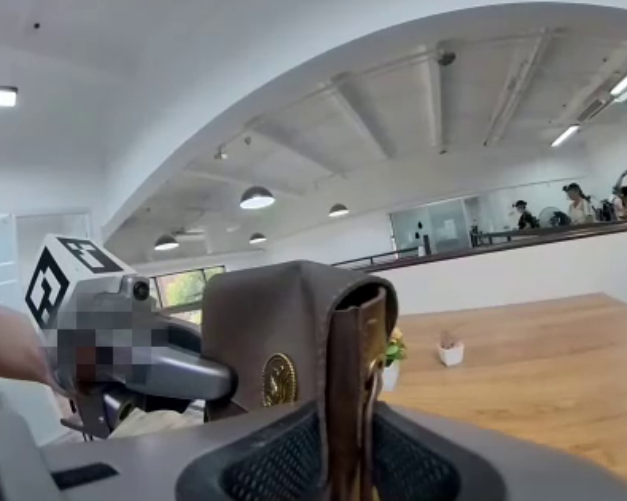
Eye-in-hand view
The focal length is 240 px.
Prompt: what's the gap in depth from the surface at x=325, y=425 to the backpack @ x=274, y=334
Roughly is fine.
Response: Close to 5 centimeters.

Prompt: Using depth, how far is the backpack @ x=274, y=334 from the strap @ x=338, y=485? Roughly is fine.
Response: Somewhere around 9 centimeters.

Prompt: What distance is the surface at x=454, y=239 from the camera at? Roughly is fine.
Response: The depth is 560 centimeters.

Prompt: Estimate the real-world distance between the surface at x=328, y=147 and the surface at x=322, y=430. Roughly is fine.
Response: Somewhere around 540 centimeters.

